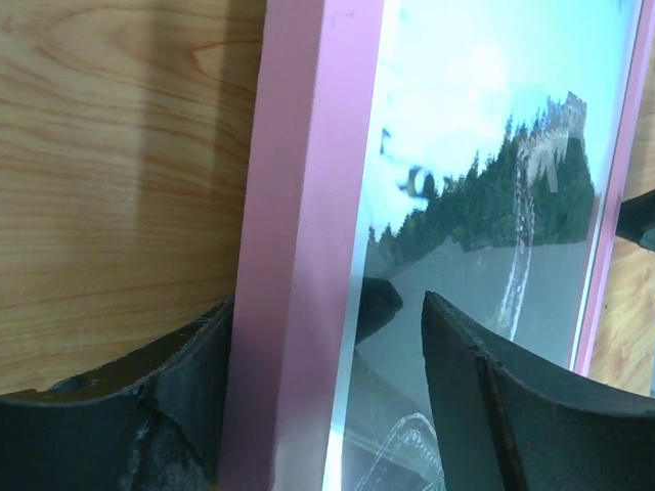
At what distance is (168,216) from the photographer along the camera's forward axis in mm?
132

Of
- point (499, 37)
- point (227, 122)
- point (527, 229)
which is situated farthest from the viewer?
point (527, 229)

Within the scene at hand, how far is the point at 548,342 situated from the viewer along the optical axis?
29.1 cm

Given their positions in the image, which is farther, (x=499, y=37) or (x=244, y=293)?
(x=499, y=37)

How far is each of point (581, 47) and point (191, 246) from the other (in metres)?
0.252

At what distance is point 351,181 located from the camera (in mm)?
118

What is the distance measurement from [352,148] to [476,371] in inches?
2.46

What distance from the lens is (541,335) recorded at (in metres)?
0.281

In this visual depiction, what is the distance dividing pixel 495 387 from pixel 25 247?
0.373ft

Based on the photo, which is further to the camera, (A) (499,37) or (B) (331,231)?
(A) (499,37)

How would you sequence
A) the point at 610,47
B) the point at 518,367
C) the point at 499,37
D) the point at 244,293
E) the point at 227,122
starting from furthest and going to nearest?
the point at 610,47 → the point at 499,37 → the point at 227,122 → the point at 244,293 → the point at 518,367

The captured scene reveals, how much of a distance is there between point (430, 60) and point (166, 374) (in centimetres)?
14.0

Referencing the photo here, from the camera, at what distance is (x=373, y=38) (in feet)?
0.376

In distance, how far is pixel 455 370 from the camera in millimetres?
109

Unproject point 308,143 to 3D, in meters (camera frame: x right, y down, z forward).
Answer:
(-0.004, -0.024, 0.105)

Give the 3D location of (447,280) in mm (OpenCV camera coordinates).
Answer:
(52, 15, 189)

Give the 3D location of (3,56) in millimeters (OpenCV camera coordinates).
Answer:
(-74, -43, 102)

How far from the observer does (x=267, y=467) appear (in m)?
0.113

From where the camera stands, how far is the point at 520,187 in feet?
0.744

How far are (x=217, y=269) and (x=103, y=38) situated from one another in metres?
0.072

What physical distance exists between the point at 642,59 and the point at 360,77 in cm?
32.6

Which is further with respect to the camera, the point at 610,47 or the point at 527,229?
the point at 610,47

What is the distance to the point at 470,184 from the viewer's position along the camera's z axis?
192 mm
